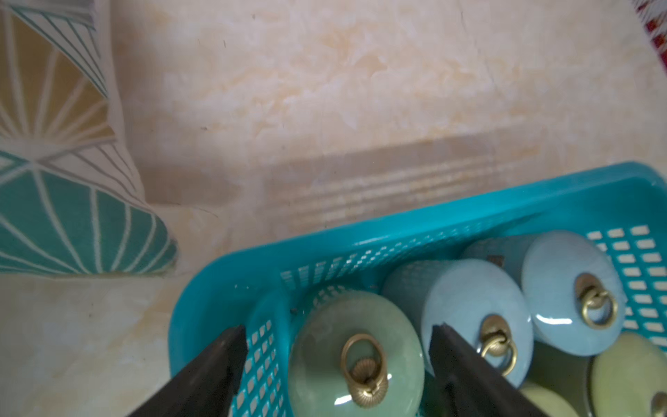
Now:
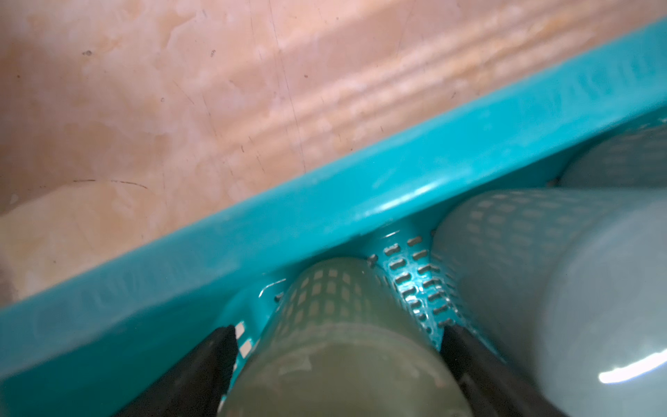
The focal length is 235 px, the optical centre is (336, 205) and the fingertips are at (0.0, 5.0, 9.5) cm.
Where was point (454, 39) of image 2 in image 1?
[416, 172]
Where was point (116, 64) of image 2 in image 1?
[221, 139]
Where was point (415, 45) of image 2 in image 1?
[396, 169]
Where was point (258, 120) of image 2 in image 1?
[302, 189]
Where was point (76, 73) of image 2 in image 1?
[192, 138]
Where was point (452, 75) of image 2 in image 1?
[414, 189]
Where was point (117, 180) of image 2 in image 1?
[197, 207]
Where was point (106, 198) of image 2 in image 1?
[184, 217]
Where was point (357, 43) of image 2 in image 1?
[366, 162]
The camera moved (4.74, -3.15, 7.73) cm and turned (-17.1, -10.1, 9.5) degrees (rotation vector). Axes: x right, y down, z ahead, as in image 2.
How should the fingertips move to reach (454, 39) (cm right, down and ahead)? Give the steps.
In image 1: (416, 172)
Lens distortion: small, but non-square pixels can throw off triangulation
Depth by eye ≈ 14.2 cm
Right of the camera ≈ 7.2 cm
Down from the camera ≈ -9.4 cm
Offset = (right, down, depth) - fingertips = (7.2, -9.4, 14.2) - (0.0, 5.0, 9.5) = (7.2, -14.4, 4.7) cm
Would the fingertips close on that exact spot? no
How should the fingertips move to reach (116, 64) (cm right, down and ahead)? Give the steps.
In image 1: (221, 139)
Lens distortion: small
Without the rotation = (221, 139) rotated by (17.1, 10.1, -9.5) degrees = (243, 82)
Parallax in x = 243 - 116 = 127 px
Pixels from centre = 243 - 336 = -93 px
Depth = (focal length · move right - pixels from centre · move ahead) / parallax = (235 · 4.74 - (-93) · 7.73) / 127 = (1113.9 - (-718.89)) / 127 = 1832.79 / 127 = 14.4 cm
Right of the camera ≈ -13.6 cm
Down from the camera ≈ -8.1 cm
Offset = (right, down, depth) - fingertips = (-13.6, -8.1, 14.4) - (0.0, 5.0, 9.5) = (-13.6, -13.1, 4.9) cm
Would the fingertips close on that exact spot? no
